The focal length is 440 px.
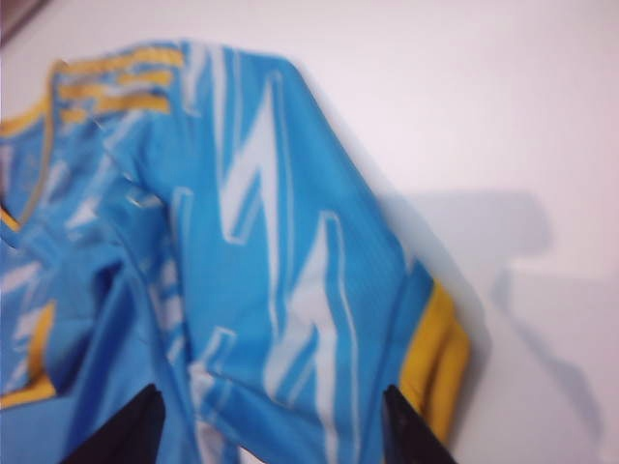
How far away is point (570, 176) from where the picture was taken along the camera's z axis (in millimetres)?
165

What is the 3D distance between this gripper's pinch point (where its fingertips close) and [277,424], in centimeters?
12.4

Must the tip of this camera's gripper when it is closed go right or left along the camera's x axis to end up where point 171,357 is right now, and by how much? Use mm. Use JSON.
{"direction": "left", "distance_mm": 74}

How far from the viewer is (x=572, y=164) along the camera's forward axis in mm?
165

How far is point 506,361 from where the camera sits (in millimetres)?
168

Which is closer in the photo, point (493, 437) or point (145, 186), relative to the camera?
point (493, 437)

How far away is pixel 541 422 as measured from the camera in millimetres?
159

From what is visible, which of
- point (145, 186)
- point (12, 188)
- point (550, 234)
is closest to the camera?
point (550, 234)

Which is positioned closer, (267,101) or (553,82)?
(553,82)

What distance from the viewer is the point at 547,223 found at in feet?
0.547

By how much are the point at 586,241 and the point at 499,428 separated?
7.7 cm

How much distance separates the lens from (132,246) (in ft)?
0.885

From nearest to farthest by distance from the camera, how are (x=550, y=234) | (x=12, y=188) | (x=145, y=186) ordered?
(x=550, y=234), (x=145, y=186), (x=12, y=188)

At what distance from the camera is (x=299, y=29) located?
9.80 inches

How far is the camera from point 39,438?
0.999 ft

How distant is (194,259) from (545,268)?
0.610 ft

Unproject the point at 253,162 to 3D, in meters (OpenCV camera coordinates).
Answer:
(-0.035, -0.039, 0.251)

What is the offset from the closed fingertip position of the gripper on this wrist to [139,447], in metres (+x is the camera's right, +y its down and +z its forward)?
(-0.025, 0.005, -0.009)

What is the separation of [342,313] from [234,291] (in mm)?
74

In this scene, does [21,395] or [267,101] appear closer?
[267,101]

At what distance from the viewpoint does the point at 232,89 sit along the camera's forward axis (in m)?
0.267

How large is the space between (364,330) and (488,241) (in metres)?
0.063

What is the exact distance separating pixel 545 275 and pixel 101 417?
27.9cm

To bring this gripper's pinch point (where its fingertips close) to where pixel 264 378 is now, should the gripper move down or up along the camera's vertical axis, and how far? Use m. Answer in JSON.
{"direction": "down", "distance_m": 0.036}

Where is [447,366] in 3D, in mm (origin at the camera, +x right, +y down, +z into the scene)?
(50, 52, 168)

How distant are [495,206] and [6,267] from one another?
16.07 inches

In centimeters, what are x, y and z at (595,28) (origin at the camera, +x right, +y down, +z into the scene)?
(10.7, -7.7, 16.7)
